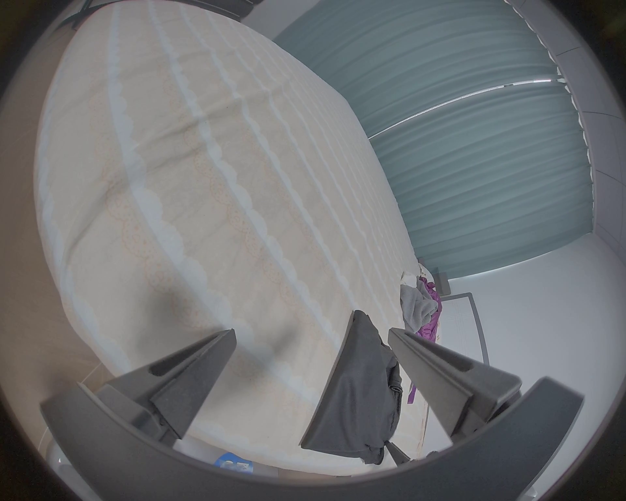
Q1. Give me the range from the camera to point (384,303). Report lengths in inches. Reply in plain English.
A1. Along the camera's viewing axis, point (384,303) is 15.0in out.

Q2. Say how much deeper point (444,265) sits than point (392,197). Report lengths in inches. Reply in plain English.
A2. Taking point (392,197) as the reference, point (444,265) is farther away by 19.8in.

Q3. How far does the camera sit from point (166,268), in inches? Reply in plain English.
A3. Along the camera's viewing axis, point (166,268) is 3.4in out.

Q4. For my depth test, please say which of point (405,153) and point (437,300) is the farther object. Reply in plain English.
A4. Looking at point (405,153) and point (437,300), the one further back is point (405,153).

Q5. how far apart point (405,153) and point (444,265)
Report lengths in inches. Reply in plain English.
A5. The Euclidean distance from point (405,153) to point (444,265) measures 49.5in.

Q6. distance camera point (403,306)
Report lengths in inches. Reply in plain English.
A6. The distance from the camera to point (403,306) is 20.1in.

Q7. How far off is point (384,303) from point (403,306), in inches? Reply in plain English.
A7. The Euclidean distance from point (403,306) to point (384,303) measures 7.6in.

